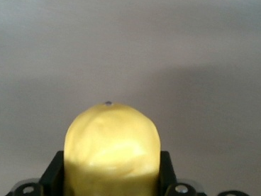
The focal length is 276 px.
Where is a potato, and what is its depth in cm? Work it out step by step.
Pixel: (109, 166)
Endpoints: (64, 170), (157, 178)
Size in the image = √((157 − 64)² + (178 − 170)²) = 93 px
True size ≈ 4.4 cm
Depth = focal length × true size ÷ size in the image = 276 × 4.4 ÷ 93 = 13.1 cm
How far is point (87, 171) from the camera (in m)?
0.12
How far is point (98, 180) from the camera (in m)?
0.12
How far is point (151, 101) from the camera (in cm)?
23.9
